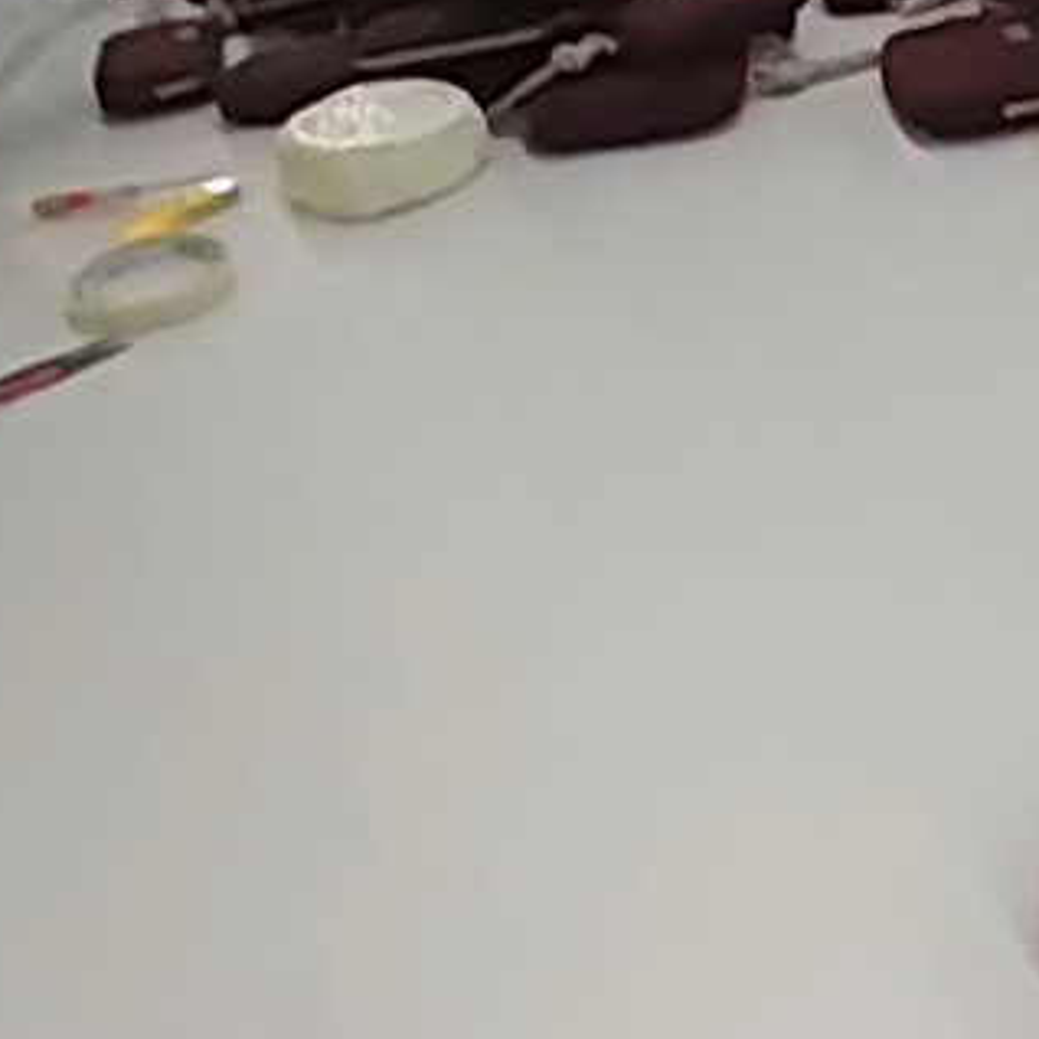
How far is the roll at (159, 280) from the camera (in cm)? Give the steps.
Edge pixels: (65, 314), (230, 259)
Physical size ≈ 9.2 cm
Size in the image = √((230 - 65)² + (314 - 259)²) = 174 px
Focal length ≈ 1900 px
Distance from the camera = focal length · physical size / size in the image = 1900 · 9.2 / 174 = 100.5 cm
